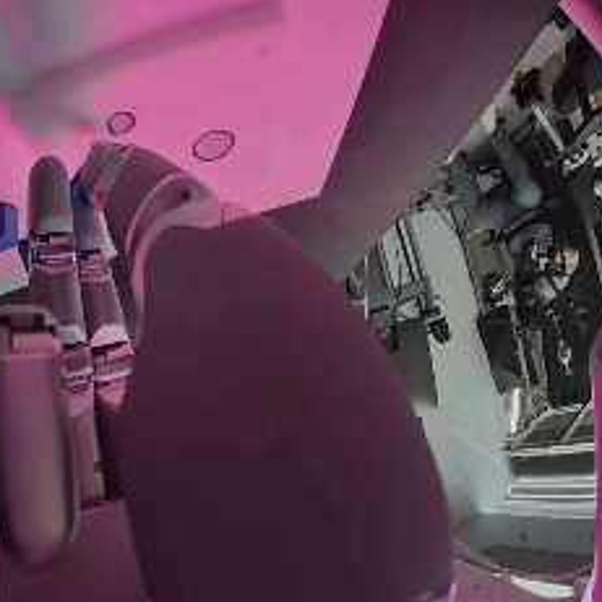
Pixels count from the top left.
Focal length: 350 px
From the camera's viewpoint, the farther of the spot at column 241, row 102 and the spot at column 50, row 131 is the spot at column 241, row 102.
The spot at column 50, row 131 and the spot at column 222, row 24 sit about 8 cm from each other.
The vector from the spot at column 441, row 113 to the spot at column 308, row 123 has a length of 11 cm.
Of the spot at column 76, row 123 and the spot at column 441, row 113, the one sitting further away is the spot at column 441, row 113.
